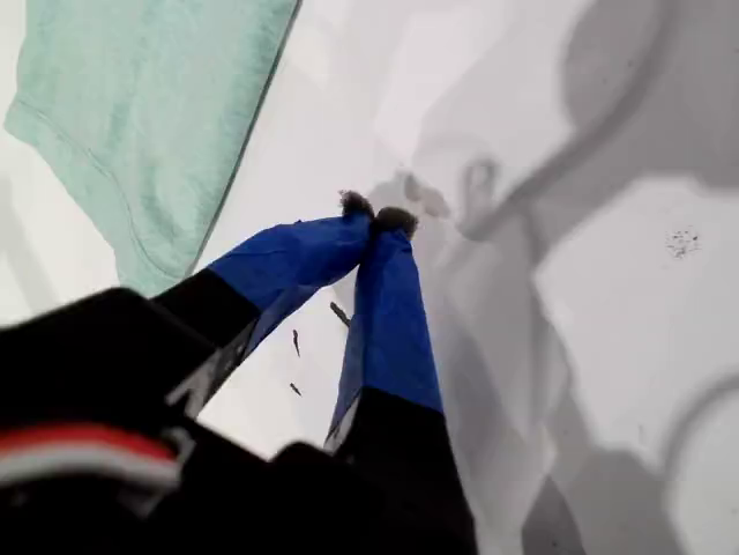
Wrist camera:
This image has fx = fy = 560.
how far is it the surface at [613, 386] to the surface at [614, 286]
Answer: 2.5 cm
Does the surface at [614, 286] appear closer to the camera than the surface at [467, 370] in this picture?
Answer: Yep
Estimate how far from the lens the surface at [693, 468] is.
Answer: 13.4 cm
